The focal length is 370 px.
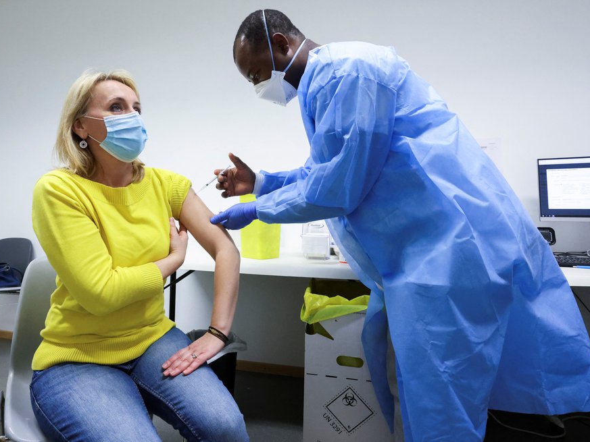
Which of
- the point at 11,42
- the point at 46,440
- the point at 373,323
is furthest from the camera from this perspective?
the point at 11,42

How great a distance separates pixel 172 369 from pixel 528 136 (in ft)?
6.89

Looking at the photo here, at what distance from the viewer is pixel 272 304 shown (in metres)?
2.35

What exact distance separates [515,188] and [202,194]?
6.17 ft

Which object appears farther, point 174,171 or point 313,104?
point 174,171

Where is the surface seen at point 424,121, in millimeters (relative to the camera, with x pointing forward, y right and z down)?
(946, 328, -255)

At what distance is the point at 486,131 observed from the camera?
6.83 ft

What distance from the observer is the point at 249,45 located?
1.07m

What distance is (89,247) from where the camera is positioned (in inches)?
35.6

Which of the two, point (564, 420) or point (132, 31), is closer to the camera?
point (564, 420)

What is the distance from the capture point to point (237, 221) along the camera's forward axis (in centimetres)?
115

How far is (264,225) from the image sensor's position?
183 cm

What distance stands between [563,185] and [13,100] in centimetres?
380

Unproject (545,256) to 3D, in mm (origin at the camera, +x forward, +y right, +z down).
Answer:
(988, 665, 93)

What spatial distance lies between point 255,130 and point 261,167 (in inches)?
9.5

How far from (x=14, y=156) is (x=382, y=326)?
3.16m

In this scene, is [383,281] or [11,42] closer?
[383,281]

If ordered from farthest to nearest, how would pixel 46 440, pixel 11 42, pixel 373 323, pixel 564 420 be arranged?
pixel 11 42, pixel 564 420, pixel 373 323, pixel 46 440

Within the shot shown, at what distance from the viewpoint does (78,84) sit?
1.07 m

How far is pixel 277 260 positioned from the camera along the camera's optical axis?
181 cm

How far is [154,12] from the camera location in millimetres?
2577

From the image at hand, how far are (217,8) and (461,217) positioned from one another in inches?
90.3

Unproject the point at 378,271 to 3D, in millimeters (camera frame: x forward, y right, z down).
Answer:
(995, 224, 135)
